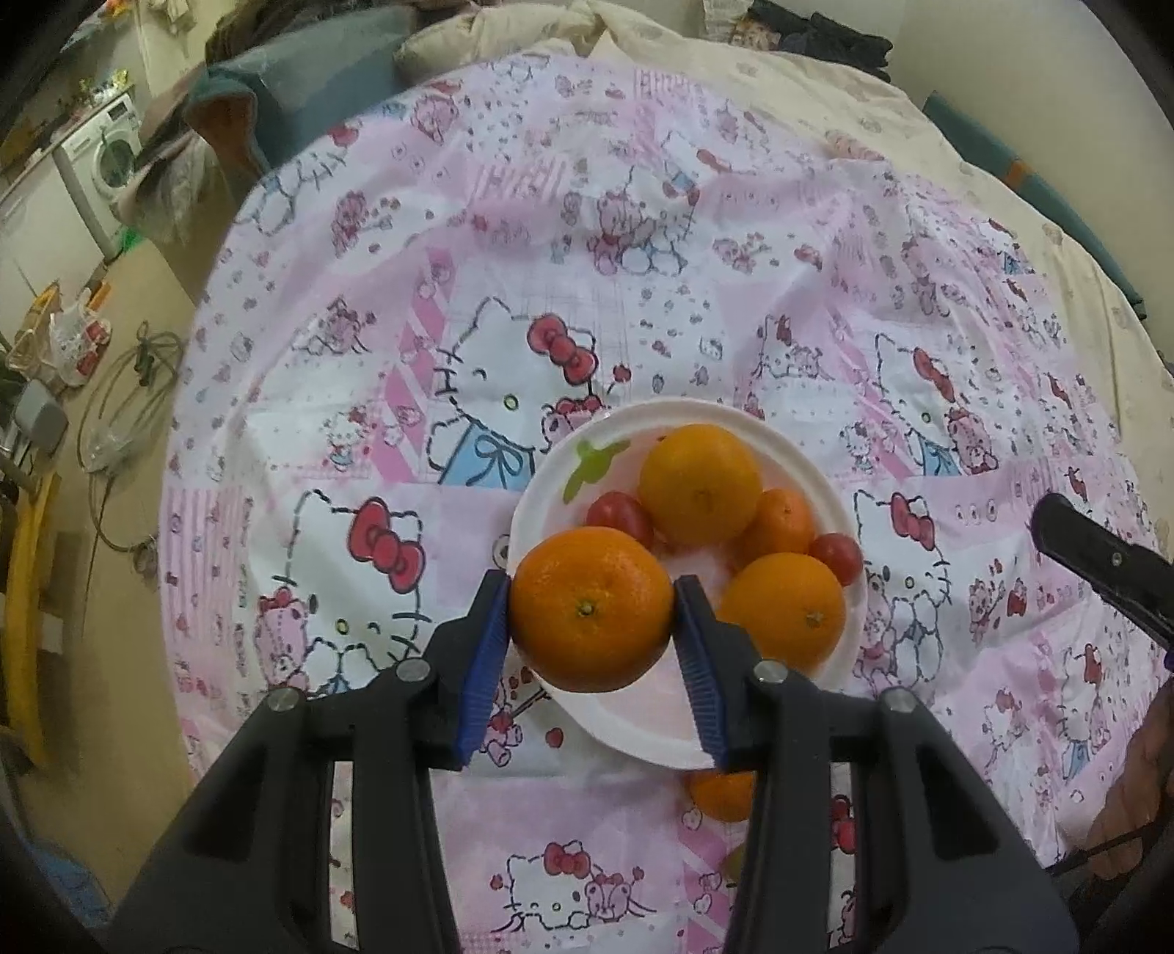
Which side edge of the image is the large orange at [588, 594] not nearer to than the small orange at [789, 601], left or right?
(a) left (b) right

(b)

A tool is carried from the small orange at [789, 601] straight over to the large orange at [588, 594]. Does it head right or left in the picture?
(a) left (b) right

(a)

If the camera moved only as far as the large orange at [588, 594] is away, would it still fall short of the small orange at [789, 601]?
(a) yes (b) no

(a)

